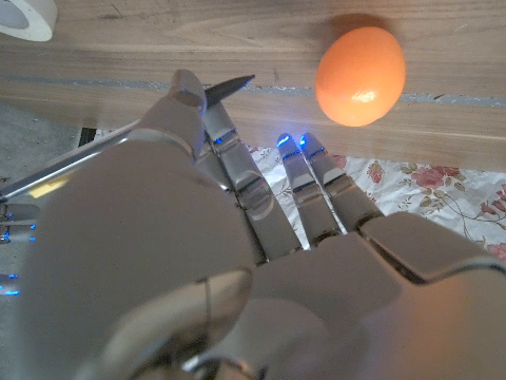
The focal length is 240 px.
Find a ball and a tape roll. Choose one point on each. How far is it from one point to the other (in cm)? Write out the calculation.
Ball: pixel (361, 75), depth ≈ 18.5 cm
Tape roll: pixel (4, 16), depth ≈ 24.5 cm
Offset across the image ≈ 35.9 cm
Depth offset = 24.5 − 18.5 = 6.0 cm
Straight-line distance = √(offset across the image² + depth offset²) = √(35.9² + 6.0²) = 36.4 cm
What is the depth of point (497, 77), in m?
0.235
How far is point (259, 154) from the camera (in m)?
0.603
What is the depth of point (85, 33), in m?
0.278
